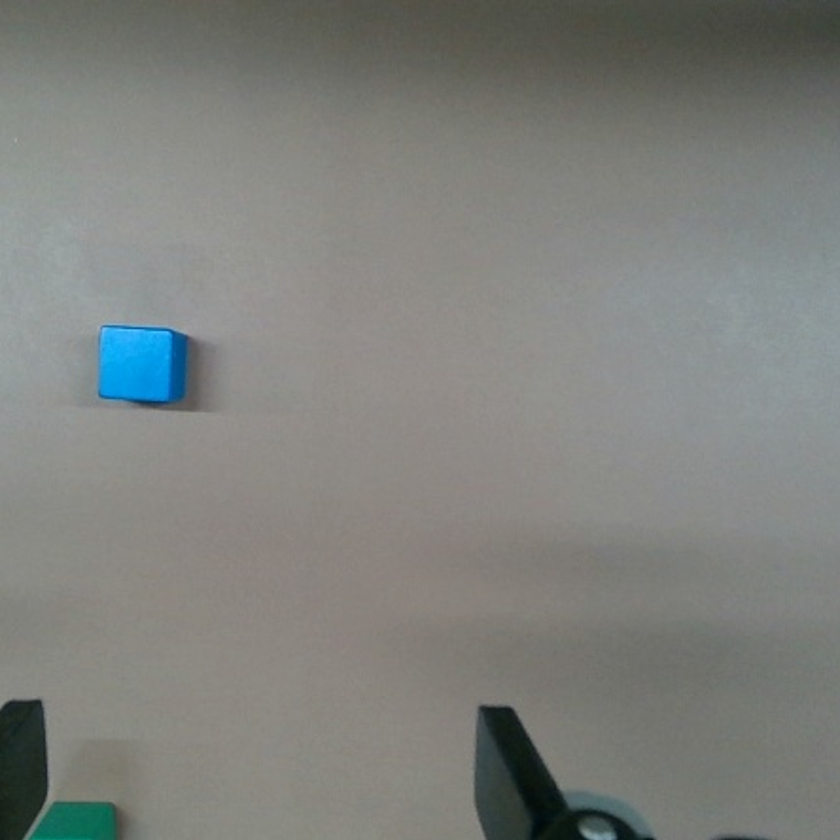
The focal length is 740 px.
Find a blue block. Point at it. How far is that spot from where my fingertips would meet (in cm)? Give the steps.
Where the fingertips would meet: pixel (268, 723), depth ≈ 16.4 cm
Blue block: pixel (142, 364), depth ≈ 49.0 cm
Forward = object depth − fingertip depth = 49.0 − 16.4 = 32.6 cm
Right of the fingertips ≈ -10.6 cm
Down from the fingertips ≈ -12.2 cm
Distance = √(forward² + right² + down²) = √(32.6² + (-10.6)² + (-12.2)²) = 36.4 cm
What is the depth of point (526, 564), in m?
0.547
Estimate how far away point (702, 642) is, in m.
0.549
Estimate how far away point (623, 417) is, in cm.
53.4
